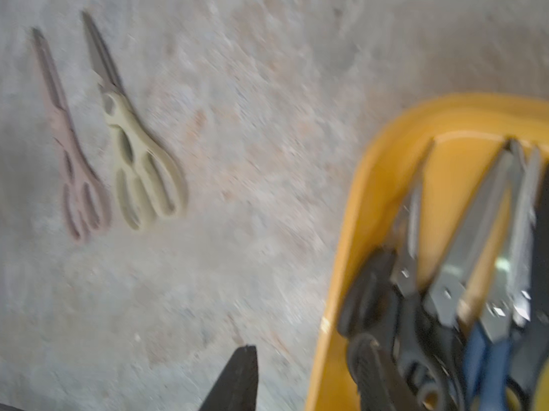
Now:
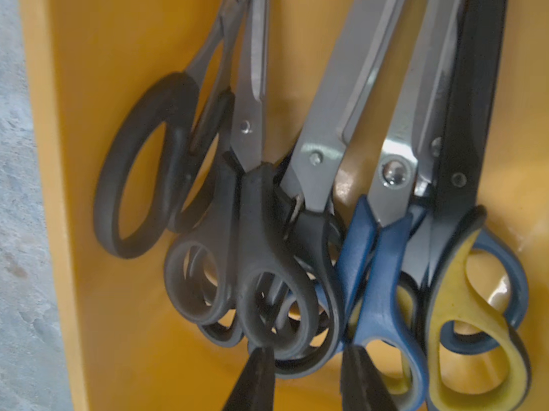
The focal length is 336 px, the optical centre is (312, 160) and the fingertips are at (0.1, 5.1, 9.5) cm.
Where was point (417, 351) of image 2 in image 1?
out of view
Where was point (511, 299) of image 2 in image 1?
out of view
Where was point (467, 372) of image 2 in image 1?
out of view
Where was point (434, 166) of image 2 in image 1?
[525, 306]
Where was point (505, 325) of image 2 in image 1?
out of view
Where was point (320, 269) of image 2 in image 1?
[450, 367]
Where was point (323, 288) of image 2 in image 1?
[452, 380]
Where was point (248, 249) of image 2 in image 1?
[404, 344]
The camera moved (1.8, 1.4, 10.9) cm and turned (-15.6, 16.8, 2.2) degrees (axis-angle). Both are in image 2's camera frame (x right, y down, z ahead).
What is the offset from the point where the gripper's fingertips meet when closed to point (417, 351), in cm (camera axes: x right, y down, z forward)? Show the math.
In image 1: out of view, so can't triangulate
Depth: about 12.2 cm
Right of the camera: about 3.8 cm
Down from the camera: about 6.5 cm
Offset = (right, down, depth) - fingertips = (3.8, 6.5, 12.2) - (0.1, 5.1, 9.5) = (3.7, 1.4, 2.7) cm
Is that point where the fingertips would close? no
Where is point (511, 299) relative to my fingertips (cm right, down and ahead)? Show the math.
In image 1: out of view, so can't triangulate
Depth: about 13.5 cm
Right of the camera: about 8.0 cm
Down from the camera: about 5.2 cm
Offset = (right, down, depth) - fingertips = (8.0, 5.2, 13.5) - (0.1, 5.1, 9.5) = (7.9, 0.1, 4.0) cm
Is that point where the fingertips would close? no
